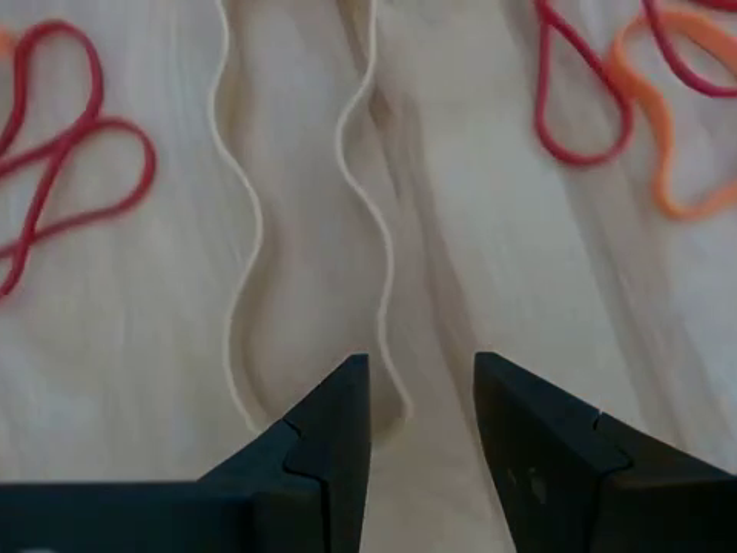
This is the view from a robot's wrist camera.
Q: How far back from the lens is the point at (590,103)?
A: 144mm
Q: Let me know the depth of the point at (183,220).
A: 139mm
Q: How far away does the point at (281,438) sit from the point where this was shot?
A: 68mm
